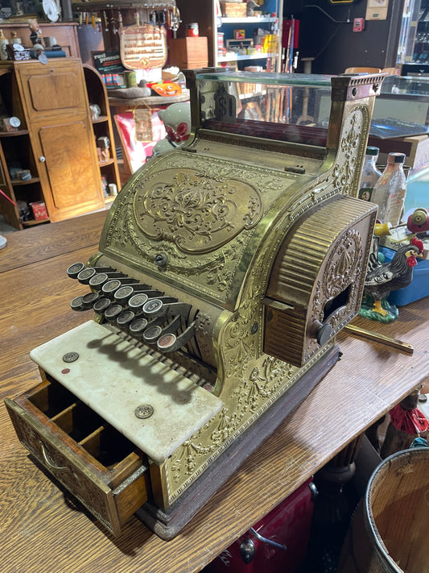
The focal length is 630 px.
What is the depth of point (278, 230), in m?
0.76
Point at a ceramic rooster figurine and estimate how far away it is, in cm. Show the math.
Pixel: (388, 280)
Endpoints: (366, 317), (414, 237)
Span in pixels = √((414 − 366)² + (317 − 237)²) = 93 px
Actual span ≈ 15.0 cm
Depth = focal length × actual span ÷ span in pixels = 630 × 15.0 ÷ 93 = 101.6 cm
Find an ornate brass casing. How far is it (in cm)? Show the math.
Pixel: (245, 257)
Endpoints: (171, 534), (287, 76)
Span in pixels = √((287 − 171)² + (534 − 76)²) = 472 px
Actual span ≈ 59.9 cm
Depth = focal length × actual span ÷ span in pixels = 630 × 59.9 ÷ 472 = 80.0 cm
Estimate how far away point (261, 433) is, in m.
0.83
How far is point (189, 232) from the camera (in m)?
0.81
